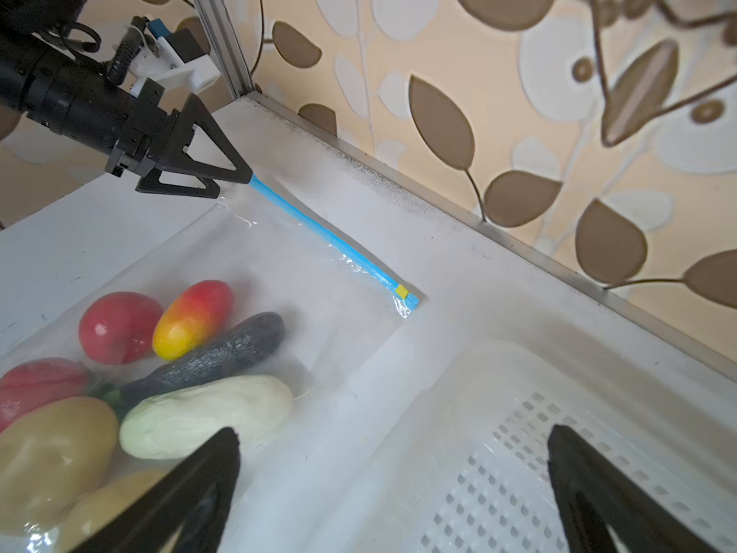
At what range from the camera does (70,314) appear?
14.34 inches

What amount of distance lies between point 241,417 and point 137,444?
0.256ft

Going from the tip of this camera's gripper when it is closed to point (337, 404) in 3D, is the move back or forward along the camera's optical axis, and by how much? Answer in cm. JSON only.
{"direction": "forward", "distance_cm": 19.6}

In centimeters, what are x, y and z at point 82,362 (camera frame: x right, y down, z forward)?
(-26.1, 7.4, 31.2)

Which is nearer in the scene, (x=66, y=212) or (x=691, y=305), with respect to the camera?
(x=691, y=305)

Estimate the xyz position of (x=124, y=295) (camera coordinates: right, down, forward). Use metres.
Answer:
(-0.229, 0.016, 0.316)

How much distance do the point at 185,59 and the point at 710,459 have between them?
579 mm

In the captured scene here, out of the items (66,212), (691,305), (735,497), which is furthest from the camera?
(66,212)

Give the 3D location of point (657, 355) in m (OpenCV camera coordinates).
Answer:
(0.285, 0.073, 0.284)

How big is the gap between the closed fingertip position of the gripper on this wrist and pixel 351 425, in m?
0.201

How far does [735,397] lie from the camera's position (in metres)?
0.260

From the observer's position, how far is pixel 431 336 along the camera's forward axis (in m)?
0.315

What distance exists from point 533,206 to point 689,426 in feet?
0.778

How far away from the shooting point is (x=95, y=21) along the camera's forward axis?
44.7 centimetres

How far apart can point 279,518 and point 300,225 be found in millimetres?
282

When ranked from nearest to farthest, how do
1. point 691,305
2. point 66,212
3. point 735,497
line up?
point 735,497
point 691,305
point 66,212

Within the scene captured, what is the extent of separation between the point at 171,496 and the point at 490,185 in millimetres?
381

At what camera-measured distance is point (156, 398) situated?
271mm

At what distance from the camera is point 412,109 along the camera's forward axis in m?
0.376

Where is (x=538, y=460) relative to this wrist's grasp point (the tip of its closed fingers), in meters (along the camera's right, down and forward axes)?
(0.123, 0.083, 0.135)

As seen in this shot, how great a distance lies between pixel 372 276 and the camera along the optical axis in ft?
1.167

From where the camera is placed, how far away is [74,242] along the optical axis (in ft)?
1.362

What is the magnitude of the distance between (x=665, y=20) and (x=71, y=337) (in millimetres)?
570

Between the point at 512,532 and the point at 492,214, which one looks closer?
the point at 512,532

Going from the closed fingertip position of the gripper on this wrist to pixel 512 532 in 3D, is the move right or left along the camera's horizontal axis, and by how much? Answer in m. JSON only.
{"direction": "right", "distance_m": 0.102}

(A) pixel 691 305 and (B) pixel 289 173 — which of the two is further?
(B) pixel 289 173

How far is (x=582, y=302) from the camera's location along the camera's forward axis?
319 millimetres
